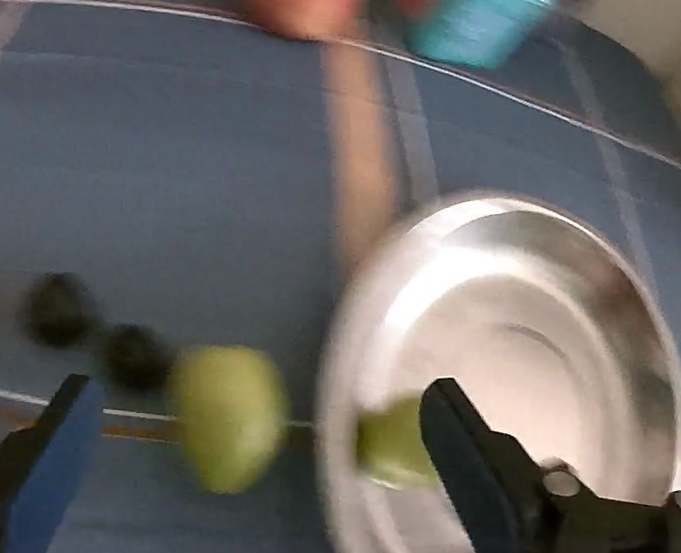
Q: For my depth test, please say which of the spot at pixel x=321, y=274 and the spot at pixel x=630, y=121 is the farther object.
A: The spot at pixel x=630, y=121, by depth.
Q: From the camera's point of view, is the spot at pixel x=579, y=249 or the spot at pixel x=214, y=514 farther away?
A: It's the spot at pixel x=579, y=249.
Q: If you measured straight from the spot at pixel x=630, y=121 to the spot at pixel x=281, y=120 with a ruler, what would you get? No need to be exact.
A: I get 354 mm.
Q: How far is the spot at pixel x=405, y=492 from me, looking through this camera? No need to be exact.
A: It's 197 mm away.
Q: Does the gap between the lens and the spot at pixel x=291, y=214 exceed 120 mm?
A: Yes
